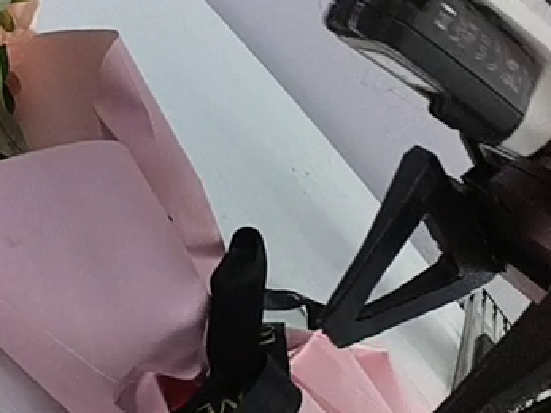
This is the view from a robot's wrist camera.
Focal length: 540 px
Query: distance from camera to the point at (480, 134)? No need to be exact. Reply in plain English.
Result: About 14cm.
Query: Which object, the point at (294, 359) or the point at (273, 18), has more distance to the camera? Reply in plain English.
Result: The more distant is the point at (273, 18).
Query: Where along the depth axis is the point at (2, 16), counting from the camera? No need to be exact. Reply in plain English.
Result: It's 27cm away.
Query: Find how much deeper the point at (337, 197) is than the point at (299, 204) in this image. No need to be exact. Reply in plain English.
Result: Approximately 8cm.
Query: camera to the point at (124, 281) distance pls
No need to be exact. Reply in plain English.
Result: I'd say 20cm.
